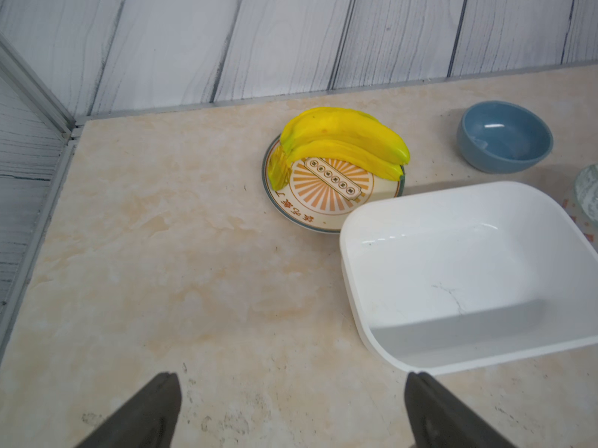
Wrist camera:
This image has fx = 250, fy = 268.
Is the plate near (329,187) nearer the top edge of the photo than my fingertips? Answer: Yes.
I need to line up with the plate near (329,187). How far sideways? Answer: To be in line with the plate near (329,187), the fingertips should slide 68mm to the right.
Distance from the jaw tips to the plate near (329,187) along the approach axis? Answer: Only counting the approach direction, the plate near (329,187) is forward of the fingertip plane by 283mm.
